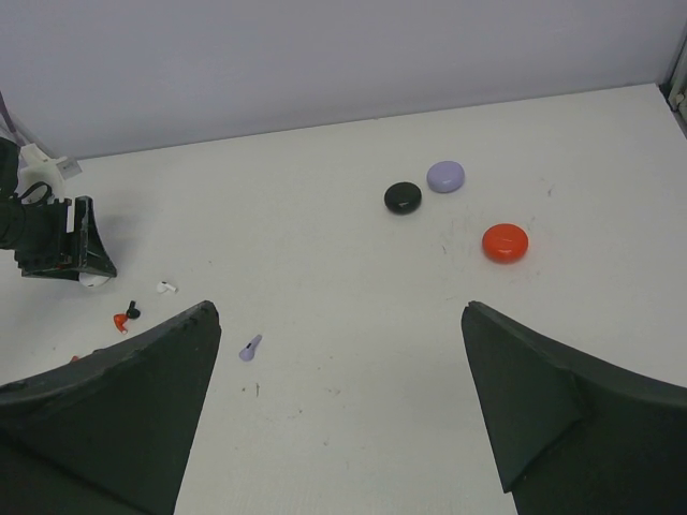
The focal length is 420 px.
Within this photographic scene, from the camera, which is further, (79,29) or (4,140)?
(79,29)

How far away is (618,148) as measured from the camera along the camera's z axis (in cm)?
52.1

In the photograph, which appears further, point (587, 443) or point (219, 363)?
point (219, 363)

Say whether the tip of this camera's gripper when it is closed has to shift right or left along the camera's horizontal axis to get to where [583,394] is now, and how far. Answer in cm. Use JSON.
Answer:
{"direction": "right", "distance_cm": 4.6}

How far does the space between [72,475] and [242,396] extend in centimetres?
39.6

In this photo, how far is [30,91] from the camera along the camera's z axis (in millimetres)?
779

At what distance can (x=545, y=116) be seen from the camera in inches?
23.23

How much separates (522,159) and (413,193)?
0.155 meters

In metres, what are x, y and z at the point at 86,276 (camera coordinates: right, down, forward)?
(-0.371, 0.023, 0.594)

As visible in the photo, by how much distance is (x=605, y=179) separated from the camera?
1.631 ft

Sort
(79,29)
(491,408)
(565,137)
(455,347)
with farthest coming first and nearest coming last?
1. (79,29)
2. (565,137)
3. (455,347)
4. (491,408)

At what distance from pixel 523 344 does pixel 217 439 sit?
398mm

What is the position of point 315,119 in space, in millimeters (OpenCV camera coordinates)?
(-53, -247, 732)

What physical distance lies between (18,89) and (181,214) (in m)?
0.450

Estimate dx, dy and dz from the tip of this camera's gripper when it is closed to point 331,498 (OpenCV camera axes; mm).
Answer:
(-11, 191, 214)

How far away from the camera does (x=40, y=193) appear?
0.533m

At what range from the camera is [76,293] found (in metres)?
0.613

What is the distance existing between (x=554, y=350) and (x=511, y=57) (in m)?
0.618

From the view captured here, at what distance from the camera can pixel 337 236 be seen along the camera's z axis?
1.806ft

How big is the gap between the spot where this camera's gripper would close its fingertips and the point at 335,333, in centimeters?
31.9

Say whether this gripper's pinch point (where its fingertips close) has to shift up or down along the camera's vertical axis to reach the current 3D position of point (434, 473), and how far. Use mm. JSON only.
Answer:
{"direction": "down", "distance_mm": 165}

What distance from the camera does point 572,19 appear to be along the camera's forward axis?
0.547 meters

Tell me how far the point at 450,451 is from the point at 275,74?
599 millimetres

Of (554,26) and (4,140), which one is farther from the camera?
(554,26)

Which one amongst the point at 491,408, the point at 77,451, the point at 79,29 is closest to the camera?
the point at 77,451

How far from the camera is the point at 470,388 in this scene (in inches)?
15.34

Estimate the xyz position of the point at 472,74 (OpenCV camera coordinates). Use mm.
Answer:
(192, -280, 625)
